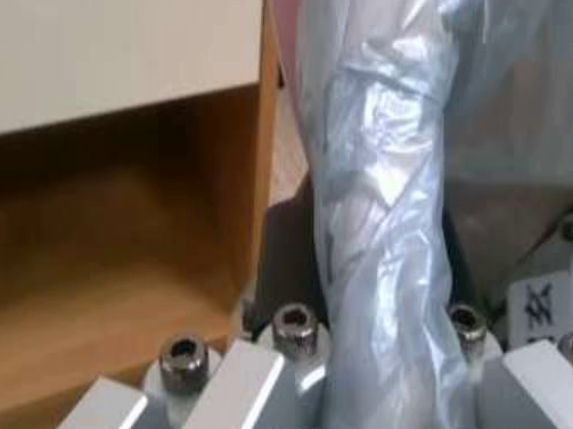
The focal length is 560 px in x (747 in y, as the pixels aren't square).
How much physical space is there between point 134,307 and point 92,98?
22.9 cm

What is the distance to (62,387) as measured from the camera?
47.0cm

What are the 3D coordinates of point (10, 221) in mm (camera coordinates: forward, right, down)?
(557, -275, 5)

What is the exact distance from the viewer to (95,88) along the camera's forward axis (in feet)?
1.04

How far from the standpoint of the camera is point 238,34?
334 millimetres

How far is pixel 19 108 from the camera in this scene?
307 mm

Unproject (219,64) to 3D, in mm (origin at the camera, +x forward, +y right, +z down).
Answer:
(341, -41, -70)

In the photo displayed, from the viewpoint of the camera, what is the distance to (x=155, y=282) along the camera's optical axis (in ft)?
1.76

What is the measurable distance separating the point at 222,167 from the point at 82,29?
0.743 ft

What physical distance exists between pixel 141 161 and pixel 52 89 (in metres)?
0.32

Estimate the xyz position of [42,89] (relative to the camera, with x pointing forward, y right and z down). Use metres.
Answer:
(0.306, -0.135, -0.052)

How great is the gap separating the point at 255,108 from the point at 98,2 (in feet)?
0.40

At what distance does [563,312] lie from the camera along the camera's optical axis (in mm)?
134

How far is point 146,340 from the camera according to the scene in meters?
0.50

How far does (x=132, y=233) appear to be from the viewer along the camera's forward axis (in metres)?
0.56

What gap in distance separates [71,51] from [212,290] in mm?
270

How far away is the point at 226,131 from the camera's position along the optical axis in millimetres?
473

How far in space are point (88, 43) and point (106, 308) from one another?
10.19 inches
